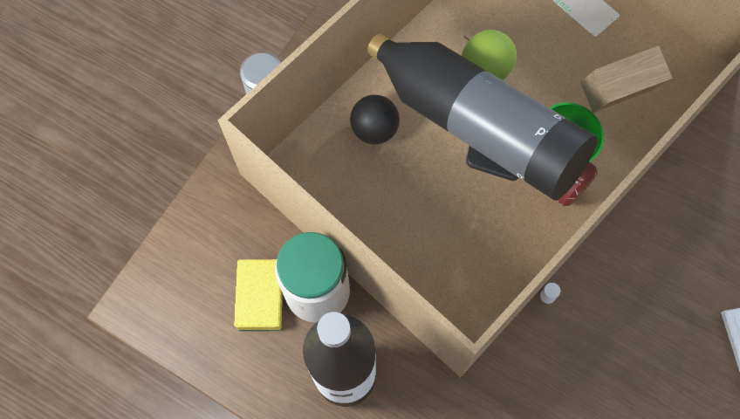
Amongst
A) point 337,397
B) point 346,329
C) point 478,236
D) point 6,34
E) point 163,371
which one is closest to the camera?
point 346,329

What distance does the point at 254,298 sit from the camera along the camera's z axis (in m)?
1.058

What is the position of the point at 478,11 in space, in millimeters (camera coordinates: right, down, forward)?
(158, -288, 1225)

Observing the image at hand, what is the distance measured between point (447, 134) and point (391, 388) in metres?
0.354

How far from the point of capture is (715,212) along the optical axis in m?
1.122

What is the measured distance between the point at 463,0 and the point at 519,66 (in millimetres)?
133

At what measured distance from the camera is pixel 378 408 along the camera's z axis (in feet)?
3.416

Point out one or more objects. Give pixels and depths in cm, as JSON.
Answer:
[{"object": "bottle", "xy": [488, 113], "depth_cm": 98.1}, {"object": "jar", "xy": [312, 276], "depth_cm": 95.9}]

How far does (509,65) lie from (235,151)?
14.27 inches

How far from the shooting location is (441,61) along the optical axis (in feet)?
3.342

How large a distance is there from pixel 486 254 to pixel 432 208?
9.5 cm

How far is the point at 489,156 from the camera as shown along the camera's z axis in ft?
3.303

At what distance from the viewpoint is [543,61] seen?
3.927ft

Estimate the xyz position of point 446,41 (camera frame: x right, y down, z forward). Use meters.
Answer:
(0.110, -0.242, 1.209)

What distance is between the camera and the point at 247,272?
1.069m

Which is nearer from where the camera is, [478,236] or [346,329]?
[346,329]

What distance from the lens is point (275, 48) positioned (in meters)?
2.007

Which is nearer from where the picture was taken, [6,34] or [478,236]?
[478,236]
